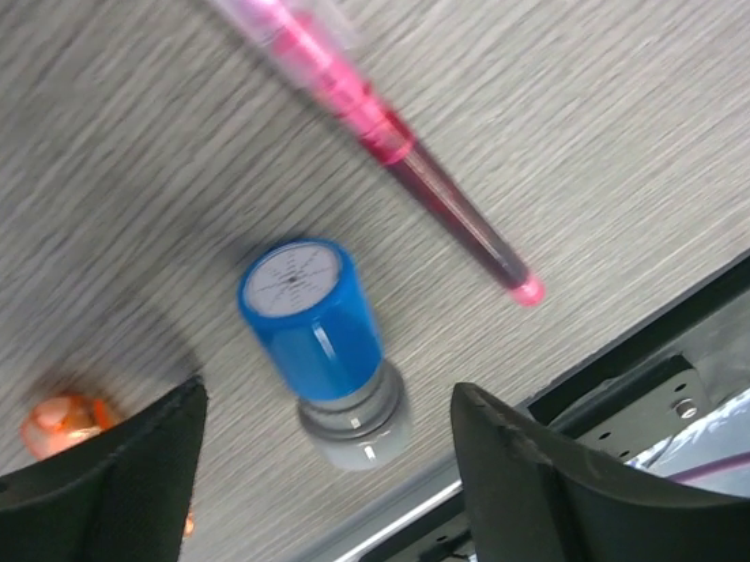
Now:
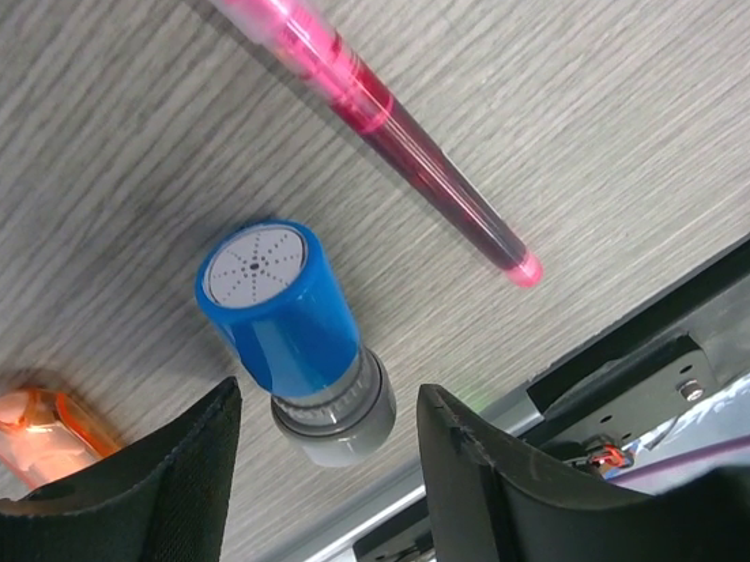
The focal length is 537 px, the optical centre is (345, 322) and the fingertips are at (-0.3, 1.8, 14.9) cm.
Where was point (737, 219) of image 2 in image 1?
[722, 246]
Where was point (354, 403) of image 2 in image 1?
[375, 409]
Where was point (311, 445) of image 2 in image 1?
[334, 448]
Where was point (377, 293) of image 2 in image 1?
[392, 309]
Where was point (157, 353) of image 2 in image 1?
[190, 361]
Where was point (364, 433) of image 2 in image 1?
[383, 438]
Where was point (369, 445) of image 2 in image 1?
[387, 451]
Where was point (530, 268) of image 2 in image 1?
[532, 289]
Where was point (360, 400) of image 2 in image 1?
[381, 407]
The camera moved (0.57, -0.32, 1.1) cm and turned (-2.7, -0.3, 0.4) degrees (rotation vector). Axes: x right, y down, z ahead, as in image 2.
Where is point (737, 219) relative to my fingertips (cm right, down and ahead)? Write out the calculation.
Same point in image 1: (722, 246)
Lens distortion: small
Corrected for the turn = (722, 246) rotated by (2.7, 0.3, -0.4) degrees = (729, 217)
Disparity in x = 729 - 737 = -8 px, too small to triangulate
Depth ~ 17.7 cm
Right of the camera ~ 13.1 cm
Down from the camera ~ -3.5 cm
Offset = (right, down, depth) - fingertips = (13.1, -3.5, 17.7) - (-0.3, 1.8, 14.9) = (13.4, -5.3, 2.8) cm
Between the fingers? no
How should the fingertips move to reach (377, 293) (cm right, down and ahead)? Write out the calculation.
Same point in image 1: (392, 309)
Lens distortion: small
Corrected for the turn = (392, 309) rotated by (2.7, 0.3, -0.4) degrees = (395, 283)
Disparity in x = 395 - 377 = 18 px
Pixels from centre = 395 - 345 = 50 px
Depth = (focal length * move right - pixels from centre * move ahead) / disparity = (537 * 0.57 - 50 * 1.1) / 18 = (306.09 - 55) / 18 = 251.09 / 18 = 13.9 cm
Right of the camera = (x - centre x) * depth / focal length = (377 - 345) * 13.9 / 537 = 0.8 cm
Down from the camera = (y - centre y) * depth / focal length = (293 - 322) * 13.9 / 537 = -0.8 cm
Offset = (right, down, depth) - fingertips = (0.8, -0.8, 13.9) - (-0.3, 1.8, 14.9) = (1.1, -2.6, -1.0) cm
Between the fingers? no
